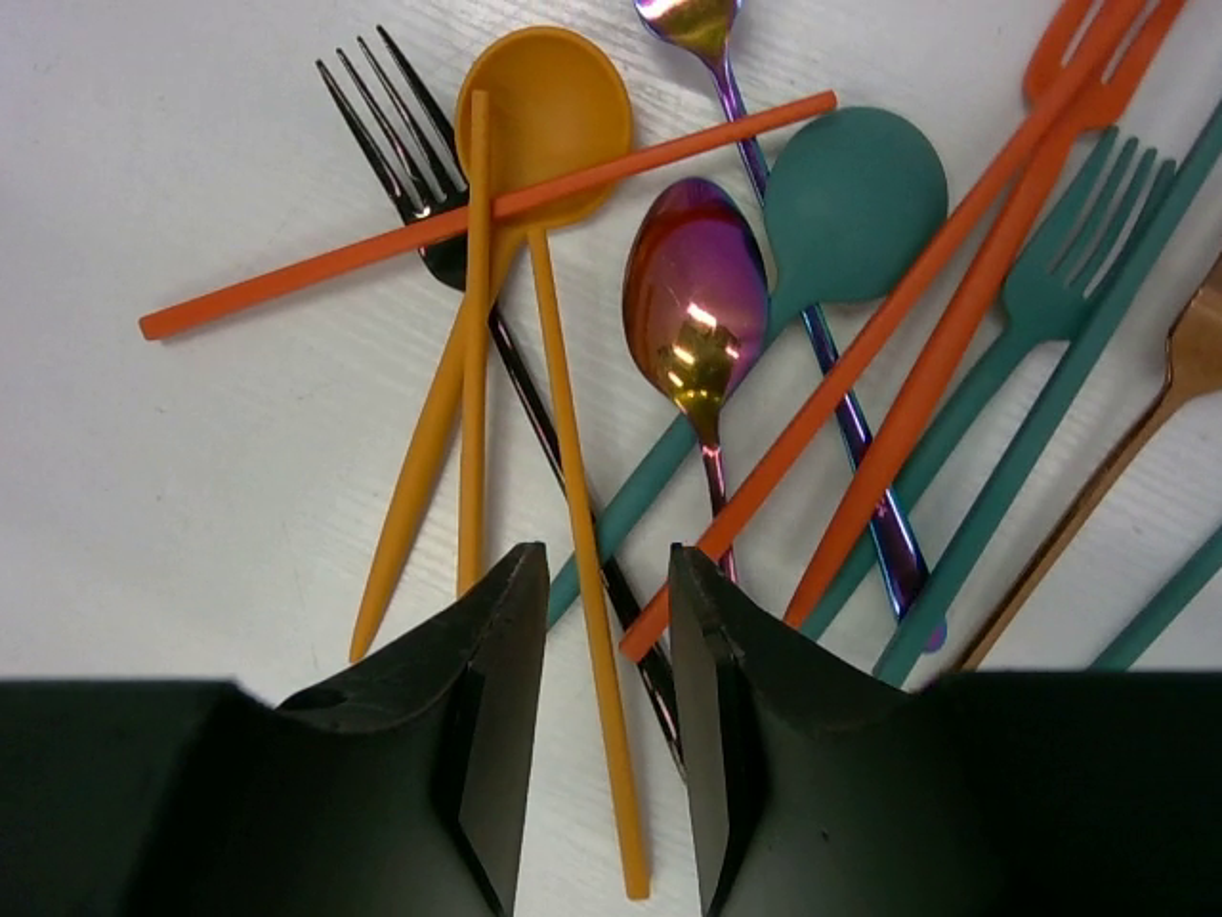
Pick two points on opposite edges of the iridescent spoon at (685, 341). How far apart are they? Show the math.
Real span ≈ 3.2 cm
Edge pixels: (624, 328), (755, 357)
Span in the image = sqrt((755 - 624)^2 + (357 - 328)^2) = 134 px
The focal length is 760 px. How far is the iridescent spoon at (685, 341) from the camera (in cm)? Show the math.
Depth = focal length * real span / span in the image = 760 * 3.2 / 134 = 18.1 cm
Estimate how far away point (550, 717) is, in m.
0.22
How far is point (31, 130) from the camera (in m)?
0.20
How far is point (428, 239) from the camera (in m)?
0.19
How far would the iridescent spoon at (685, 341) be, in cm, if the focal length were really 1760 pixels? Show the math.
Depth = focal length * real span / span in the image = 1760 * 3.2 / 134 = 42.0 cm
